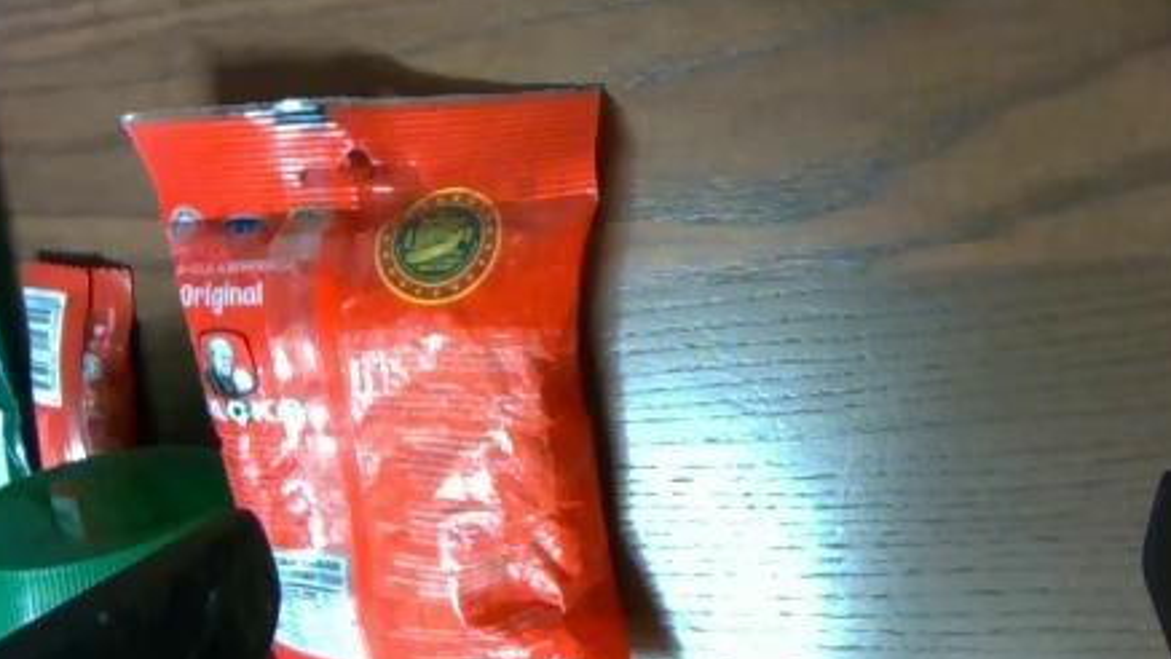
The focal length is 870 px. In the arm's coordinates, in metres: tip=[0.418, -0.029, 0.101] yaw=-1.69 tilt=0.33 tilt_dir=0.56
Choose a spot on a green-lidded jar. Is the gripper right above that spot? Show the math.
Green-lidded jar: at (79, 521)
Where the gripper would land: (790, 322)
Gap right in the picture ≈ -0.166 m
Gap up in the picture ≈ -0.050 m
Picture right, in the arm's axes = (cos(yaw), sin(yaw)) = (cos(-1.69), sin(-1.69)) = (-0.119, -0.993)
Picture up, in the arm's axes = (-sin(yaw), cos(yaw)) = (0.993, -0.119)
Move = gap right · picture right + gap up · picture up = -0.166 · (-0.119, -0.993) + (-0.050) · (0.993, -0.119) = (-0.030, 0.171) m
New position = tip + move = (0.418, -0.029) + (-0.030, 0.171) = (0.388, 0.142) m
Distance to move = √((-0.030)² + 0.171²) = 0.174 m
Lined up (within 0.02 m)? 0.174 ≥ 0.02, so no
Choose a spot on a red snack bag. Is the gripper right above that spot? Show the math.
Red snack bag: at (79, 296)
Where the gripper would land: (790, 322)
Gap right in the picture ≈ -0.198 m
Gap up in the picture ≈ -0.004 m
Picture right, in the arm's axes = (cos(yaw), sin(yaw)) = (cos(-1.69), sin(-1.69)) = (-0.119, -0.993)
Picture up, in the arm's axes = (-sin(yaw), cos(yaw)) = (0.993, -0.119)
Move = gap right · picture right + gap up · picture up = -0.198 · (-0.119, -0.993) + (-0.004) · (0.993, -0.119) = (0.020, 0.197) m
New position = tip + move = (0.418, -0.029) + (0.020, 0.197) = (0.438, 0.168) m
Distance to move = √(0.020² + 0.197²) = 0.198 m
Lined up (within 0.02 m)? 0.198 ≥ 0.02, so no
